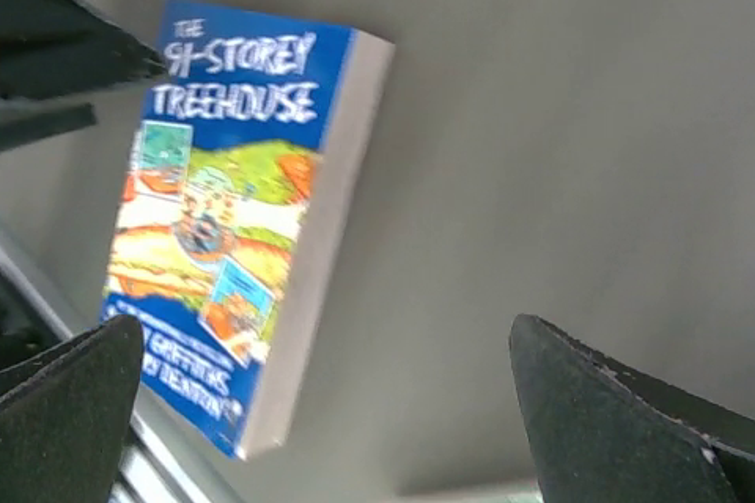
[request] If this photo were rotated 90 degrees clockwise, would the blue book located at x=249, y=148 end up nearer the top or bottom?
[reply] top
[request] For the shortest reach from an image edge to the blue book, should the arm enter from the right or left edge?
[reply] left
